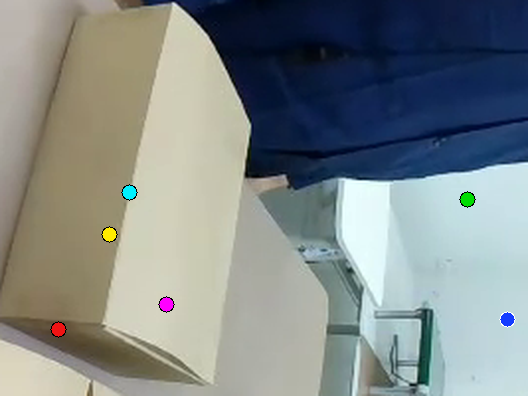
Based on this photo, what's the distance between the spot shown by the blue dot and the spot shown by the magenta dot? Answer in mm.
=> 3118mm
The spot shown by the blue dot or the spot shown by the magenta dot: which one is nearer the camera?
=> the spot shown by the magenta dot
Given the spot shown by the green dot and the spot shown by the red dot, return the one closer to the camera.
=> the spot shown by the red dot
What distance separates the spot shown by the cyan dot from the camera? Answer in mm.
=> 435mm
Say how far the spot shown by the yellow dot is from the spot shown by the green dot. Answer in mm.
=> 2895mm
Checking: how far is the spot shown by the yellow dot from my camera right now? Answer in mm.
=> 426mm
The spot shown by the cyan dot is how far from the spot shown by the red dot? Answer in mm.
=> 99mm
